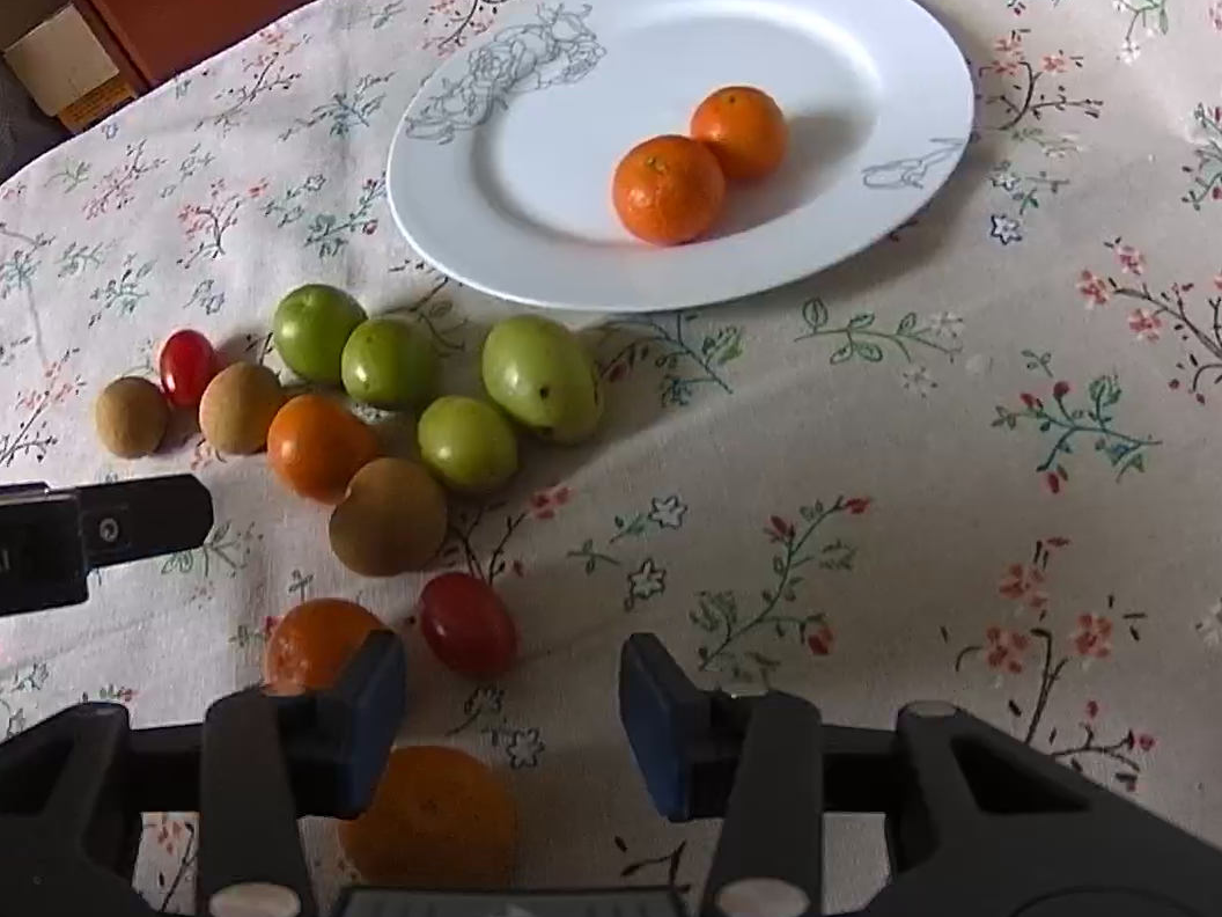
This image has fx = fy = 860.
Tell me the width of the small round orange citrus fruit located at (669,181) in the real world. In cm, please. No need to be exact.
3 cm

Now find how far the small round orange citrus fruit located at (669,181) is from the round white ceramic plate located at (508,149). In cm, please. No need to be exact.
9 cm

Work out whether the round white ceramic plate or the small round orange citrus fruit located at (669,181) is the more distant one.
the round white ceramic plate

